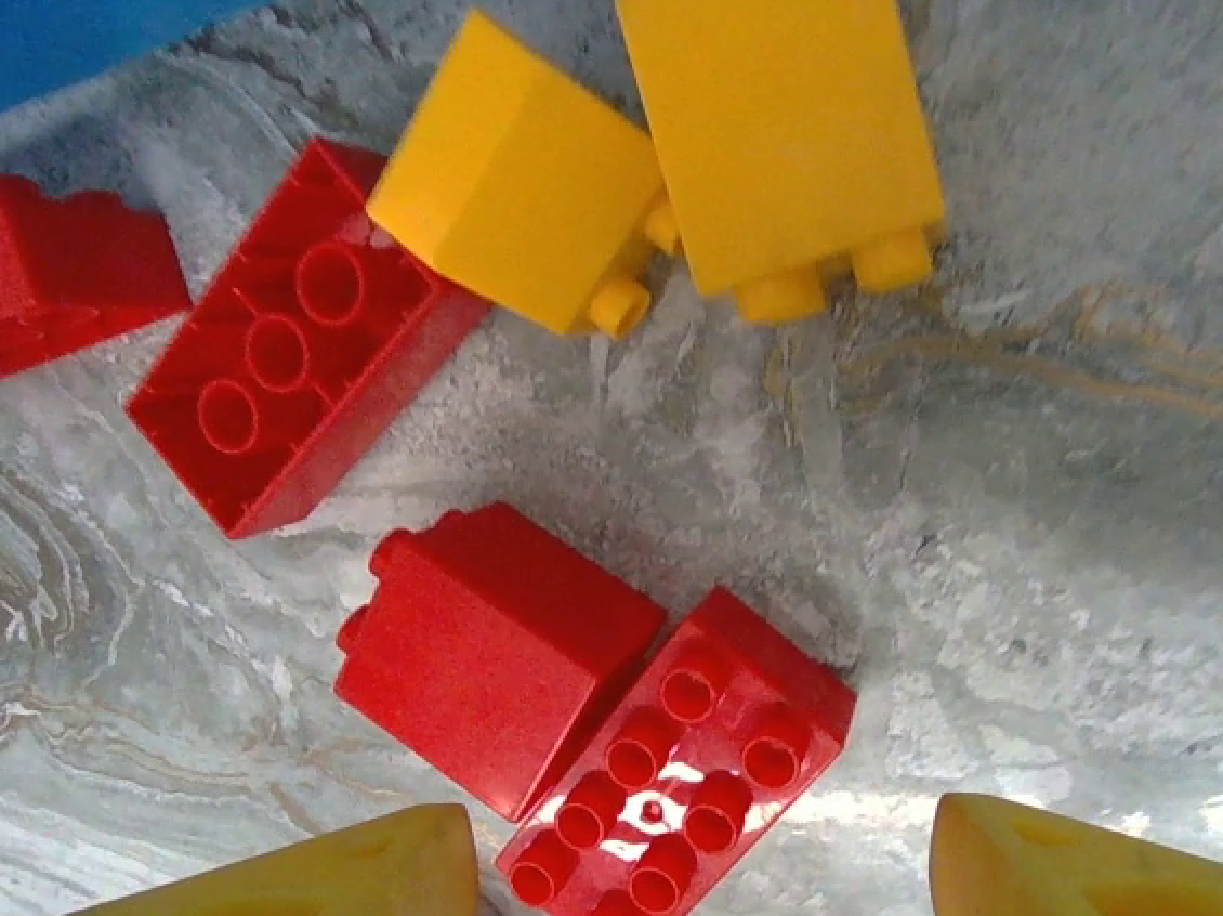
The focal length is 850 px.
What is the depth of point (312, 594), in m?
0.176
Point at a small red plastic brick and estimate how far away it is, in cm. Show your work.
Position in the image: (732, 720)
Edge pixels: (607, 725), (748, 850)
Size in the image = sqrt((748 - 607)^2 + (850 - 725)^2) = 188 px
Real size: about 3.0 cm
Distance = focal length * real size / size in the image = 850 * 3.0 / 188 = 13.6 cm
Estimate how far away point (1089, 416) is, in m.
0.126
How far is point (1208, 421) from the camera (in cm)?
12.2
